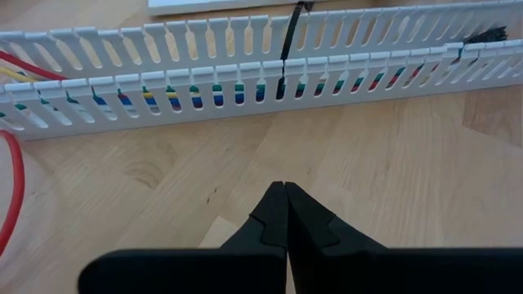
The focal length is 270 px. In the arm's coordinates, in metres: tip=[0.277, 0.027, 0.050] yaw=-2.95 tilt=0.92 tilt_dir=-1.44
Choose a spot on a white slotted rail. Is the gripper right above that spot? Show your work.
White slotted rail: pixel (244, 82)
Going straight down, the gripper lands at: (271, 233)
Offset right in the image ≈ -0.021 m
Offset up in the image ≈ 0.086 m
Image right, in the arm's axes = (cos(yaw), sin(yaw)) = (cos(-2.95), sin(-2.95)) = (-0.982, -0.190)
Image up, in the arm's axes = (-sin(yaw), cos(yaw)) = (0.190, -0.982)
Move = offset right · image right + offset up · image up = -0.021 · (-0.982, -0.190) + 0.086 · (0.190, -0.982) = (0.037, -0.080) m
New position = tip + move = (0.277, 0.027) + (0.037, -0.080) = (0.314, -0.053) m
Length of the move = √(0.037² + (-0.080)²) = 0.088 m
Lined up (within 0.02 m)? 0.088 ≥ 0.02, so no
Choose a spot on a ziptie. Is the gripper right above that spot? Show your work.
Ziptie: pixel (288, 41)
Going straight down, the gripper lands at: (271, 233)
Offset right in the image ≈ 0.008 m
Offset up in the image ≈ 0.127 m
Image right, in the arm's axes = (cos(yaw), sin(yaw)) = (cos(-2.95), sin(-2.95)) = (-0.982, -0.190)
Image up, in the arm's axes = (-sin(yaw), cos(yaw)) = (0.190, -0.982)
Move = offset right · image right + offset up · image up = 0.008 · (-0.982, -0.190) + 0.127 · (0.190, -0.982) = (0.016, -0.126) m
New position = tip + move = (0.277, 0.027) + (0.016, -0.126) = (0.293, -0.099) m
Length of the move = √(0.016² + (-0.126)²) = 0.127 m
Lined up (within 0.02 m)? 0.127 ≥ 0.02, so no
